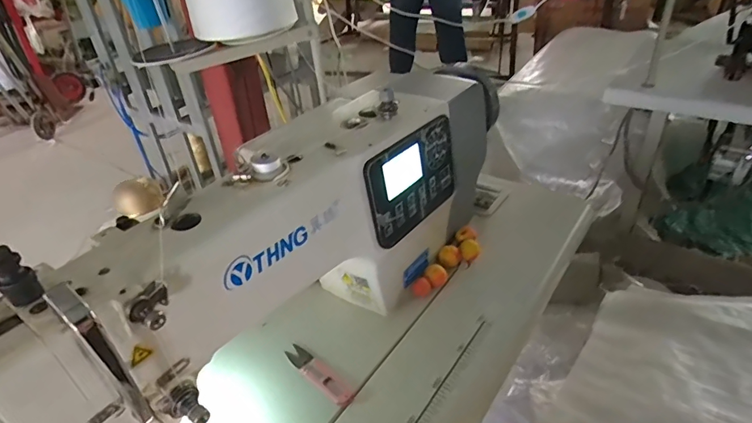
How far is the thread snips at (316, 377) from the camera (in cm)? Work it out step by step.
Edges: (287, 350), (348, 403)
True size ≈ 8.8 cm
Apparent size = √((348 - 287)² + (403 - 350)²) = 81 px
Focal length ≈ 450 px
Depth = focal length · true size / apparent size = 450 · 8.8 / 81 = 48.9 cm
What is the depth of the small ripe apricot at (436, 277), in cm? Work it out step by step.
Edges: (429, 265), (443, 285)
True size ≈ 3.1 cm
Apparent size = √((443 - 429)² + (285 - 265)²) = 24 px
Depth = focal length · true size / apparent size = 450 · 3.1 / 24 = 58.1 cm
